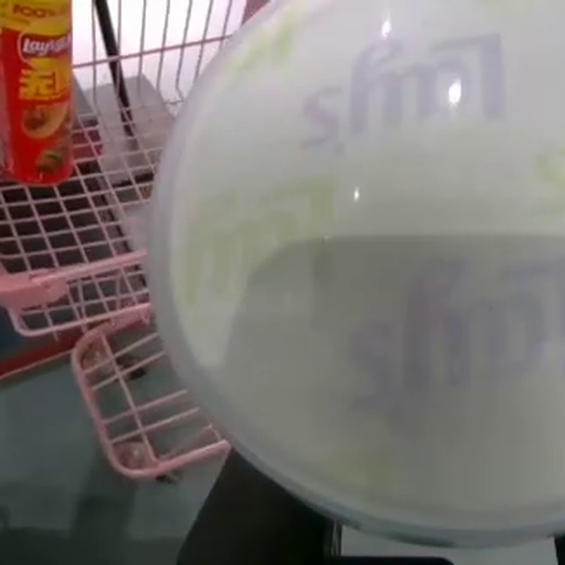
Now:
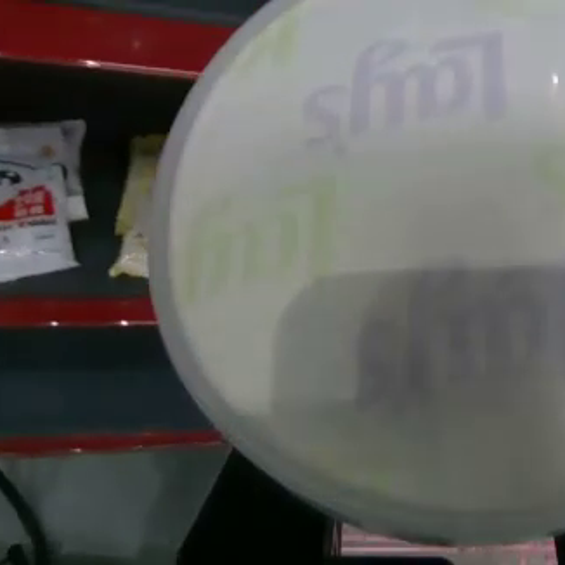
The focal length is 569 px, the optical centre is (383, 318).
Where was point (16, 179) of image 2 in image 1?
out of view
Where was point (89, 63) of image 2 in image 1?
out of view
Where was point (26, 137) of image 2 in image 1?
out of view
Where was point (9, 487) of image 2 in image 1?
out of view
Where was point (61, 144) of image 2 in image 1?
out of view
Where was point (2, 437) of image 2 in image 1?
out of view
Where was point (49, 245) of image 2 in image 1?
out of view
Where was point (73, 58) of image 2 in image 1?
out of view
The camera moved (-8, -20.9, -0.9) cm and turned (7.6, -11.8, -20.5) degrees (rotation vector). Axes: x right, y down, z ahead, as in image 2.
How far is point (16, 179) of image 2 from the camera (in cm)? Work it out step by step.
In image 1: out of view, so can't triangulate
Estimated depth ≈ 74.4 cm
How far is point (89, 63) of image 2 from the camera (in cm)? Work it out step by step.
In image 1: out of view, so can't triangulate
Estimated depth ≈ 41.9 cm
